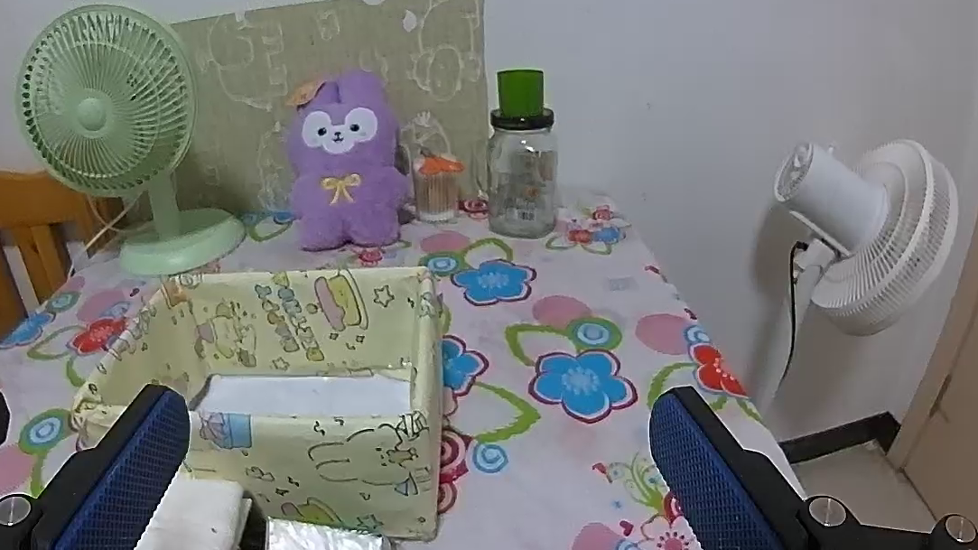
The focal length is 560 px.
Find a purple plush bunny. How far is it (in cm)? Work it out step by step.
Pixel: (349, 186)
Edges: (291, 162), (396, 156)
Size in the image = √((396 − 291)² + (162 − 156)²) = 105 px
True size ≈ 12.6 cm
Distance = focal length × true size ÷ size in the image = 560 × 12.6 ÷ 105 = 67.2 cm
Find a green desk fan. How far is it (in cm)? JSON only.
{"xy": [104, 84], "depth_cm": 49.0}
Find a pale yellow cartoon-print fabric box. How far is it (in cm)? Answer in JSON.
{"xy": [344, 471], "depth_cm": 25.0}
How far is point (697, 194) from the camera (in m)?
0.759
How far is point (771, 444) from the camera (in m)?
0.304
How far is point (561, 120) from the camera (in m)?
0.726
